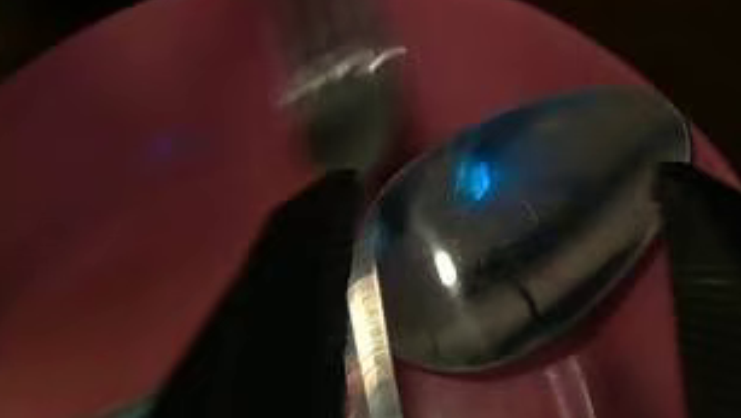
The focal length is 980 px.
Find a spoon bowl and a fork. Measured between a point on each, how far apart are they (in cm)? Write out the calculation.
Spoon bowl: pixel (527, 221), depth ≈ 16.2 cm
Fork: pixel (384, 411), depth ≈ 16.0 cm
Gap in the image plane ≈ 3.9 cm
Depth gap = 16.2 − 16.0 = 0.2 cm
Total distance = √(gap in the image plane² + depth gap²) = √(3.9² + 0.2²) = 3.9 cm
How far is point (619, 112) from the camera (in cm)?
16.7
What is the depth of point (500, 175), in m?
0.167
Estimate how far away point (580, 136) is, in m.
0.166
